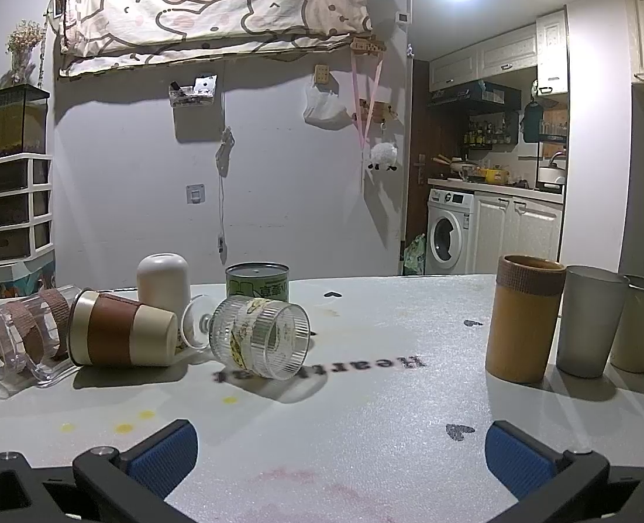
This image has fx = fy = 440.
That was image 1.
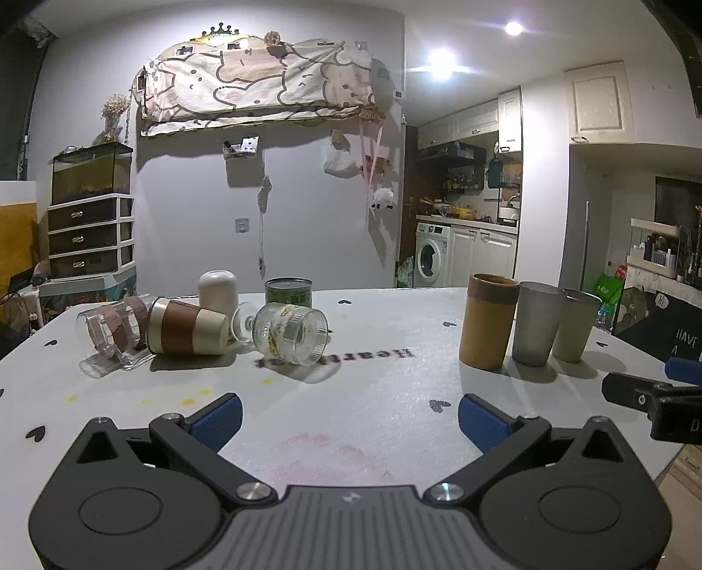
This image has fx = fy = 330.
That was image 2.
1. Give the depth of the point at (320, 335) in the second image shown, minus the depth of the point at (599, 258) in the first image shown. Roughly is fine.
-1.31 meters
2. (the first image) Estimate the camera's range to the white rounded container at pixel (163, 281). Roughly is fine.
0.45 meters
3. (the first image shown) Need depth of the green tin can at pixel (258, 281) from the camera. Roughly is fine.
0.47 meters
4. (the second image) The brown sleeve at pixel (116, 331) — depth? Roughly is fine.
0.36 meters
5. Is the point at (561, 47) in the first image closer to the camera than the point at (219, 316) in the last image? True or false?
false
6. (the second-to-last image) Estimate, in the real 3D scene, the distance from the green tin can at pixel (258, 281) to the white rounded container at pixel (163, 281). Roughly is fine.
0.10 meters
